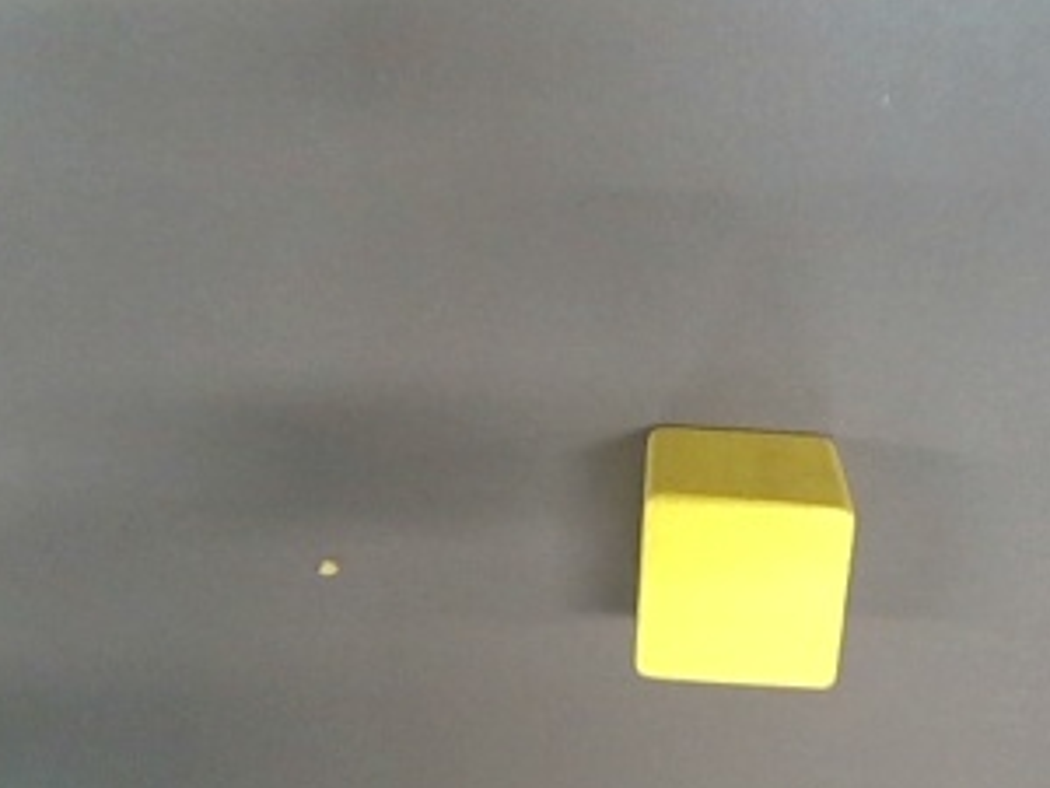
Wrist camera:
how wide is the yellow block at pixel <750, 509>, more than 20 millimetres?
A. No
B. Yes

B

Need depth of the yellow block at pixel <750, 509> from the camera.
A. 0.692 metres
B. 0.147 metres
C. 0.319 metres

C

